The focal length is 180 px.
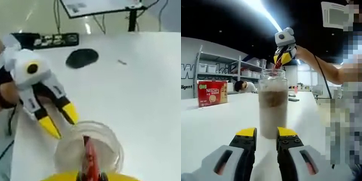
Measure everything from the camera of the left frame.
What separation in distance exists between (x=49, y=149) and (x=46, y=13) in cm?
285.4

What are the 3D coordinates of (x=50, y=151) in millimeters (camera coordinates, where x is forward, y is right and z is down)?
(332, -80, 120)

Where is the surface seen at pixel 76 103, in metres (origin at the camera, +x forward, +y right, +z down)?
(0.418, -0.032, 0.030)

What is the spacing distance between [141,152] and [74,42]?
0.425 meters

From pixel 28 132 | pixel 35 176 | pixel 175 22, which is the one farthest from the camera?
pixel 175 22

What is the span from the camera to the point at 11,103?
0.418 meters

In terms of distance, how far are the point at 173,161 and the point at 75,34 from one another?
52.5 cm

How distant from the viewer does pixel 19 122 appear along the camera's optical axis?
1.249 feet

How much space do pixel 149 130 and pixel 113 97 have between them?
4.72 inches

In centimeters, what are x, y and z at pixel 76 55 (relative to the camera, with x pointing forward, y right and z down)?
(52.8, -4.1, -10.6)

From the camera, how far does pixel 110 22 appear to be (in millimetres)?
2335

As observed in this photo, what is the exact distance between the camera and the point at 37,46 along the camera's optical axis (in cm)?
58.9

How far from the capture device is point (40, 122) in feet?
1.009

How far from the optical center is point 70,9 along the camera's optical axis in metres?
0.547

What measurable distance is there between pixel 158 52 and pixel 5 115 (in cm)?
54.4

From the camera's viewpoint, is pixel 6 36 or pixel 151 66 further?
pixel 6 36

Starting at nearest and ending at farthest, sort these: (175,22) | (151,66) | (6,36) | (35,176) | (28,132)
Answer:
(35,176) < (28,132) < (151,66) < (6,36) < (175,22)

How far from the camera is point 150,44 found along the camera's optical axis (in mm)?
604

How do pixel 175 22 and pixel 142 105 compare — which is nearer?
pixel 142 105

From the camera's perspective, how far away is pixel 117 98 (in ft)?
1.395

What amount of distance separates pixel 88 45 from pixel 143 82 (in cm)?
23.9

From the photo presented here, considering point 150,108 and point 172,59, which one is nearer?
point 150,108

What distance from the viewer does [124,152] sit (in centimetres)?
32.8
